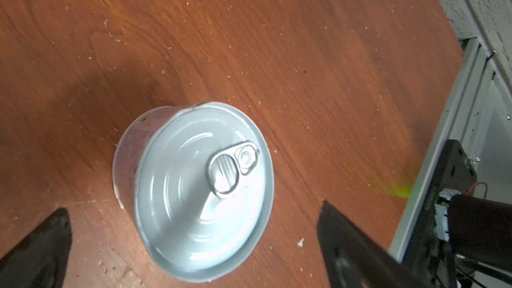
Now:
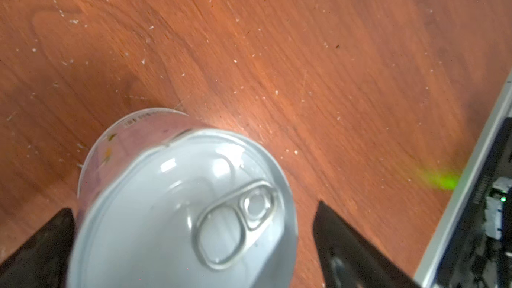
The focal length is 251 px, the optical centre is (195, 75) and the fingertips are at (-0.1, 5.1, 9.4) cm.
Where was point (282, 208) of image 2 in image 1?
[263, 164]
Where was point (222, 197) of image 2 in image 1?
[224, 148]
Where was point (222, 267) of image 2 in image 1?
[225, 197]
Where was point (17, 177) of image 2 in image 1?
[70, 149]
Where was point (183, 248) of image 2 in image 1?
[199, 181]
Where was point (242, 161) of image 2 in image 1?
[237, 127]
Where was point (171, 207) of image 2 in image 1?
[192, 152]
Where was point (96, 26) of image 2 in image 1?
[132, 44]
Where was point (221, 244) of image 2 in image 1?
[224, 181]
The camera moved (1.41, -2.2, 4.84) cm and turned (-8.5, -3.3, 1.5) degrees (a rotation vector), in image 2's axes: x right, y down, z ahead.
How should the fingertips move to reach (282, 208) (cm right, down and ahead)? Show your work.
Match in image 1: (263, 164)
Lens distortion: small
Corrected for the turn = (263, 164) rotated by (8.5, 3.3, -1.5) degrees = (278, 123)
Shift in y = 123 - 208 = -85 px
Pixels from centre = 123 - 75 = 48 px
Depth = (focal length × move down - pixels from centre × move ahead) / shift = (251 × (-2.2) - 48 × 4.84) / (-85) = (-552.2 - 232.32) / (-85) = -784.52 / (-85) = 9.2 cm
Right of the camera ≈ 3.2 cm
Down from the camera ≈ 4.6 cm
Offset = (right, down, depth) - fingertips = (3.2, 4.6, 9.2) - (-0.1, 5.1, 9.4) = (3.3, -0.5, -0.2) cm
Would closing now pinch that exact spot? maybe
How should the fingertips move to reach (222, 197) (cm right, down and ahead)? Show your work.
Match in image 1: (224, 148)
Lens distortion: small
Corrected for the turn = (224, 148) rotated by (8.5, 3.3, -1.5) degrees = (239, 108)
Shift in y = 108 - 197 = -89 px
Pixels from centre = 108 - 75 = 33 px
Depth = (focal length × move down - pixels from centre × move ahead) / shift = (251 × (-2.2) - 33 × 4.84) / (-89) = (-552.2 - 159.72) / (-89) = -711.92 / (-89) = 8.0 cm
Right of the camera ≈ 0.9 cm
Down from the camera ≈ 3.6 cm
Offset = (right, down, depth) - fingertips = (0.9, 3.6, 8.0) - (-0.1, 5.1, 9.4) = (1.0, -1.5, -1.4) cm
Would closing now pinch that exact spot? no
